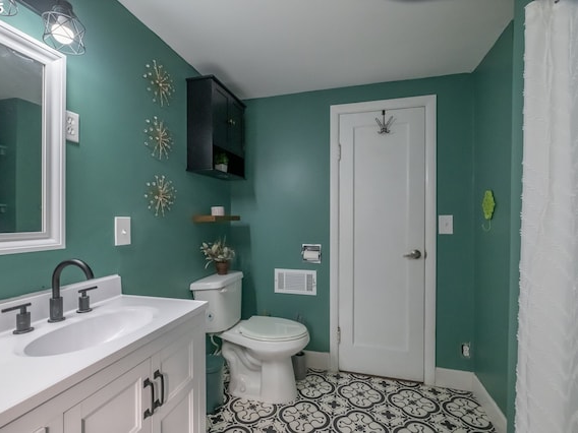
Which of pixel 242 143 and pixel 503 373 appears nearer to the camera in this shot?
pixel 503 373

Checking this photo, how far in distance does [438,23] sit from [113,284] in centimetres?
210

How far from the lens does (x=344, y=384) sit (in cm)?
209

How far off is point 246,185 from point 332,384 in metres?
1.69

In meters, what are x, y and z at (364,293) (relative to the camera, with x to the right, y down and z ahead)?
(0.59, 0.60, 2.25)

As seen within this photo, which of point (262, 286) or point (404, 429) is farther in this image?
point (262, 286)

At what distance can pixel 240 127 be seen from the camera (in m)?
2.36

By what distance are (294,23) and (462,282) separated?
6.55 ft

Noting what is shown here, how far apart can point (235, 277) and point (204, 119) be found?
1141mm

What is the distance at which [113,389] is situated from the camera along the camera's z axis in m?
0.77

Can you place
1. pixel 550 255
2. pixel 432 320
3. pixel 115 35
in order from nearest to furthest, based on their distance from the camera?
pixel 550 255, pixel 115 35, pixel 432 320

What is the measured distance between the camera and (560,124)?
2.59ft

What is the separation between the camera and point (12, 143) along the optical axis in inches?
37.6

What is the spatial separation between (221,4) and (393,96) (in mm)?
1393

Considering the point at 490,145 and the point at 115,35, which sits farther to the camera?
the point at 490,145

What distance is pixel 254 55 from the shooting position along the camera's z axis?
1834mm

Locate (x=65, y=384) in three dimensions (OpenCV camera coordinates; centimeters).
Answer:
(-50, 38, 63)

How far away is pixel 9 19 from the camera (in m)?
0.94

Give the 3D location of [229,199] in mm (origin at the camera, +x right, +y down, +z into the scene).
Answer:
(-525, -147, 2518)

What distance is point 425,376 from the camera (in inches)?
83.2

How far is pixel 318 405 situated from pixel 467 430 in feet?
2.77

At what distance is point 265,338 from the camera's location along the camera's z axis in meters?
1.81

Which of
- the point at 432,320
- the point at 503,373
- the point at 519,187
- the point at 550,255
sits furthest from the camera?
the point at 432,320
